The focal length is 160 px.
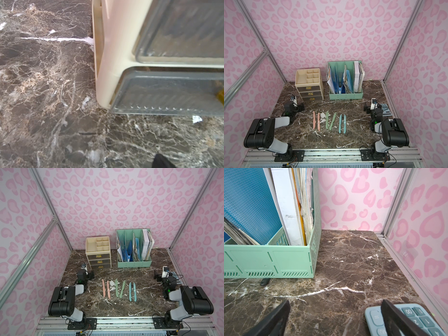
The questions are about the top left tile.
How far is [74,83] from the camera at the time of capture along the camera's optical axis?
0.606 feet

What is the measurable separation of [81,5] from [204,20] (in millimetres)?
210

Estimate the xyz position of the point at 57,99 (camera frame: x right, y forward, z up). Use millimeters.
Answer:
(-61, 172, -16)

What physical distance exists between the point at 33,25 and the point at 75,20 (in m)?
0.063

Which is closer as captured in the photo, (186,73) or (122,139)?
(186,73)

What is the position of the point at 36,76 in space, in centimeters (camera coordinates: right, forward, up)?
(-9.0, 17.9, 0.8)

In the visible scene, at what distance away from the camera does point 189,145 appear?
0.181m

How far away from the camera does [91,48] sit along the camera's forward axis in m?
0.214

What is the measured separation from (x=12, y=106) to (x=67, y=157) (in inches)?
3.02

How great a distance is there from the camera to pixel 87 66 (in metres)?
0.199

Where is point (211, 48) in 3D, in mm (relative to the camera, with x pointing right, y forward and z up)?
(50, 101, 18)

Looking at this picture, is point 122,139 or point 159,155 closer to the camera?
point 159,155

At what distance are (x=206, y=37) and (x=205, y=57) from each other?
16 millimetres

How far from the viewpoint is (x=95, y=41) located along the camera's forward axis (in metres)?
0.195

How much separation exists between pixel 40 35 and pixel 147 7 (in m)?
0.178

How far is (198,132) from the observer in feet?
0.621

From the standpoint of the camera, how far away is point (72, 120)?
166 mm

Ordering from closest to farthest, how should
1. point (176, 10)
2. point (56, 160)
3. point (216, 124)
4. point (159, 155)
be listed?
point (176, 10), point (159, 155), point (56, 160), point (216, 124)

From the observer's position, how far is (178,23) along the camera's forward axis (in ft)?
0.275

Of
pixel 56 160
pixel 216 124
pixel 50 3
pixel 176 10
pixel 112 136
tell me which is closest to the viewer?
pixel 176 10

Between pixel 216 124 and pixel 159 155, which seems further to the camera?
pixel 216 124

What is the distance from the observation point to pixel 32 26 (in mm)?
213

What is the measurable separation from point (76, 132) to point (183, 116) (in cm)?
11.1
